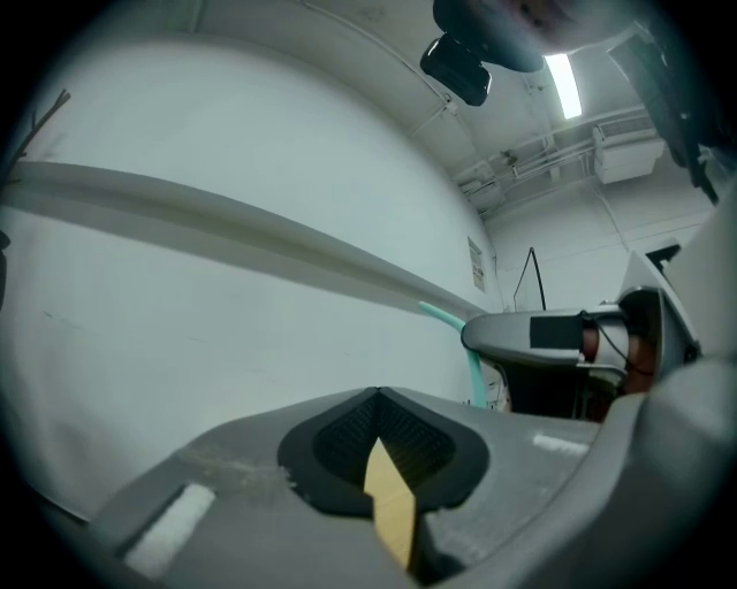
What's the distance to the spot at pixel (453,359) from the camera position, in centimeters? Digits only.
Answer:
127.3
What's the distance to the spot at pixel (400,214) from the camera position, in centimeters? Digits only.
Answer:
89.9
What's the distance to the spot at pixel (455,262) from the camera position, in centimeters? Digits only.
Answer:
122.9
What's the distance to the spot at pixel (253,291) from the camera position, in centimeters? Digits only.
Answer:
54.8
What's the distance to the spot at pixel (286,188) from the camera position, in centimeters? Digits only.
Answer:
51.8
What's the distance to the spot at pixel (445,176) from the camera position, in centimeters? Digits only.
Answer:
163.3
